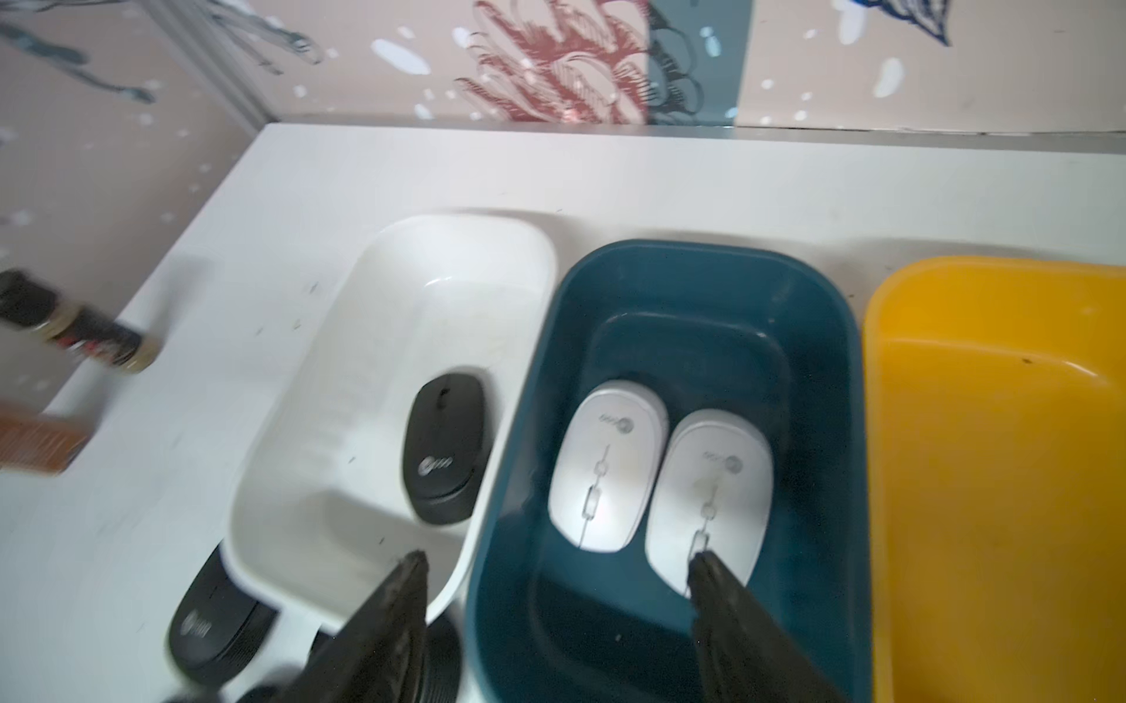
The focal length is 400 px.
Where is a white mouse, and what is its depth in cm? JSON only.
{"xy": [607, 462], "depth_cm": 23.3}
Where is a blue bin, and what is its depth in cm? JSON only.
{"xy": [725, 326], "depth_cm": 27.8}
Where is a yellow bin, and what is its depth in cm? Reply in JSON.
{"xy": [994, 340], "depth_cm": 23.7}
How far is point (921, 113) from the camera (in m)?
0.339
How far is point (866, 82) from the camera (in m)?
0.334
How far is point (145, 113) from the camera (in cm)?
47.2
